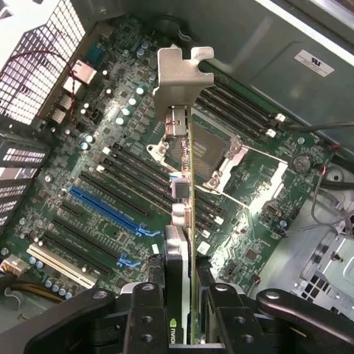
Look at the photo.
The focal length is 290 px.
1. How much distance separates the camera from the point at (211, 108)?
34.0 centimeters
2. The processor socket near (211, 152) — depth?
34.0 centimeters
3. Between the processor socket near (211, 152) and the point at (76, 57), how far is it?
17.9 centimeters
